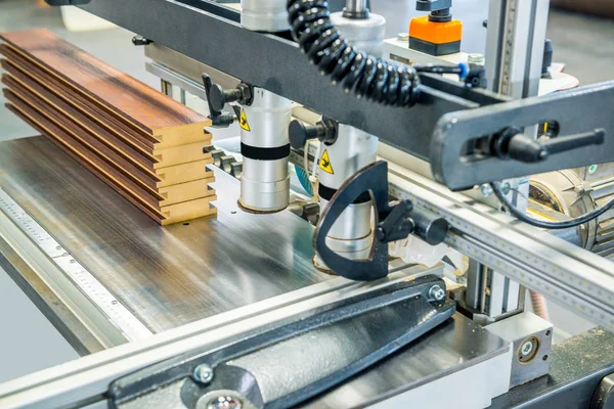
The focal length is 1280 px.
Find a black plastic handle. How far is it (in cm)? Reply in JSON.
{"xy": [574, 141], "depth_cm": 129.1}
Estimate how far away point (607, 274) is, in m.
1.328
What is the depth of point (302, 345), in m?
1.413
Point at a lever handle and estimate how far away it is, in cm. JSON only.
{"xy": [542, 148], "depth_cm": 126.6}
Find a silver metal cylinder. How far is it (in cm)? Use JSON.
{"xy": [334, 177], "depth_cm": 153.1}
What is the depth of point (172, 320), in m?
1.495
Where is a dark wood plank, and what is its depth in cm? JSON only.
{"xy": [81, 161], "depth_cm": 195.2}
